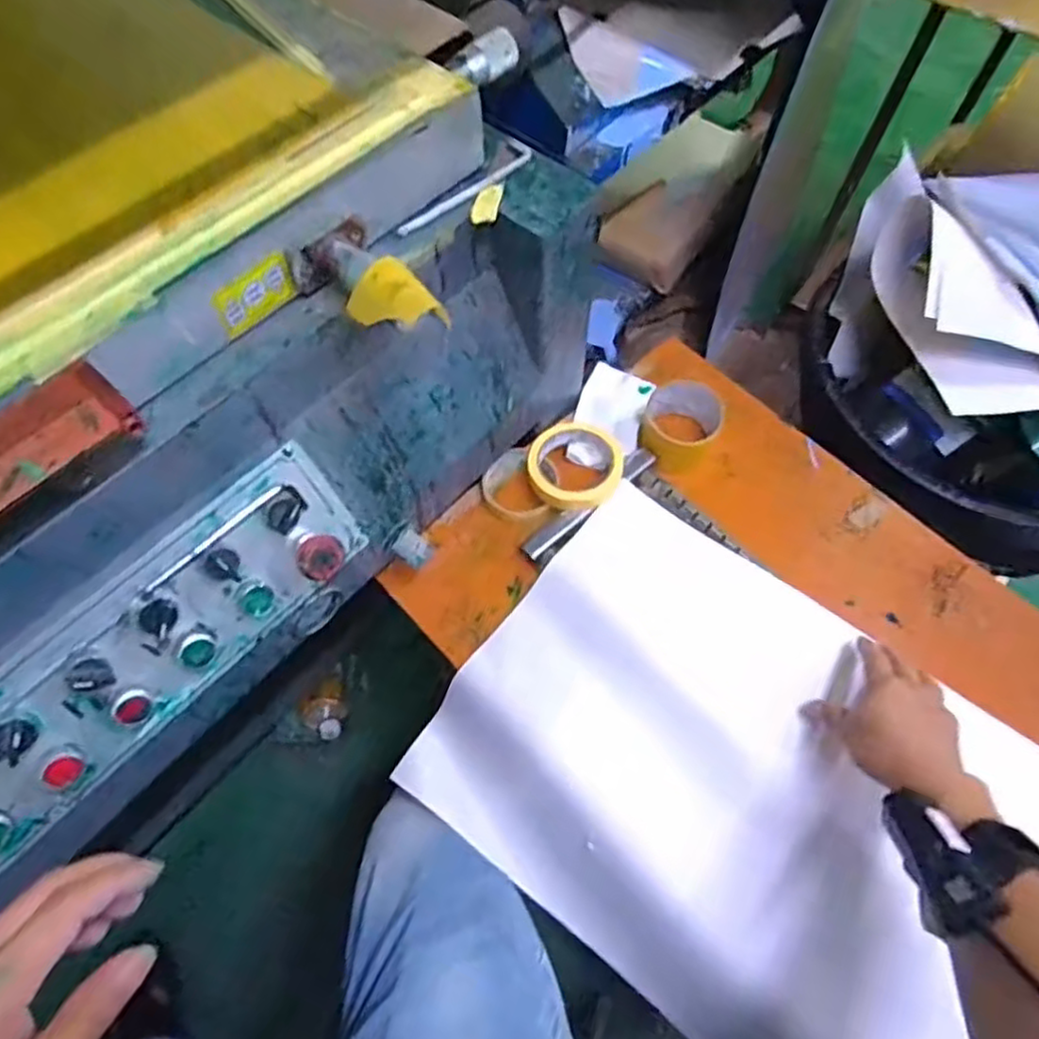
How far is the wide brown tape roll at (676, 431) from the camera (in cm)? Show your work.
Opposite edges: (680, 380), (680, 471)
Real span ~ 9.9 cm
Apparent span = 471 - 380 = 91 px
Focal length ~ 700 px
Distance = focal length * real span / apparent span = 700 * 9.9 / 91 = 76.2 cm
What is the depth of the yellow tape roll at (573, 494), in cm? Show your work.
Opposite edges: (525, 465), (624, 465)
Real span ~ 10.6 cm
Apparent span = 624 - 525 = 99 px
Distance = focal length * real span / apparent span = 700 * 10.6 / 99 = 74.9 cm
